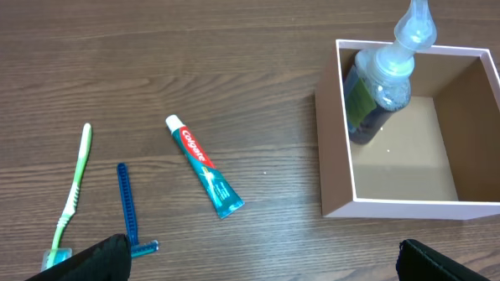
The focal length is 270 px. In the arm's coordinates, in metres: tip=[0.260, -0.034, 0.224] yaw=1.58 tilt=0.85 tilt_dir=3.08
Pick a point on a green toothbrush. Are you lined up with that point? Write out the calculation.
Green toothbrush: pixel (70, 208)
Where the gripper would land if it went straight down: (248, 259)
Error right in the image ≈ -0.208 m
Error up in the image ≈ 0.053 m
Image right, in the arm's axes = (cos(yaw), sin(yaw)) = (cos(1.58), sin(1.58)) = (-0.009, 1.000)
Image up, in the arm's axes = (-sin(yaw), cos(yaw)) = (-1.000, -0.009)
Move = error right * image right + error up * image up = -0.208 * (-0.009, 1.000) + 0.053 * (-1.000, -0.009) = (-0.051, -0.208) m
New position = tip + move = (0.260, -0.034) + (-0.051, -0.208) = (0.209, -0.242) m
Length of the move = sqrt((-0.051)^2 + (-0.208)^2) = 0.214 m
Lined up (within 0.02 m)? 0.214 >= 0.02, so no
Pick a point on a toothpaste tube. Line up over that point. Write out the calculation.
Toothpaste tube: pixel (226, 200)
Where the gripper would land if it went straight down: (248, 259)
Error right in the image ≈ -0.027 m
Error up in the image ≈ 0.065 m
Image right, in the arm's axes = (cos(yaw), sin(yaw)) = (cos(1.58), sin(1.58)) = (-0.009, 1.000)
Image up, in the arm's axes = (-sin(yaw), cos(yaw)) = (-1.000, -0.009)
Move = error right * image right + error up * image up = -0.027 * (-0.009, 1.000) + 0.065 * (-1.000, -0.009) = (-0.065, -0.028) m
New position = tip + move = (0.260, -0.034) + (-0.065, -0.028) = (0.195, -0.062) m
Length of the move = sqrt((-0.065)^2 + (-0.028)^2) = 0.071 m
Already lined up (within 0.02 m)? 0.071 >= 0.02, so no
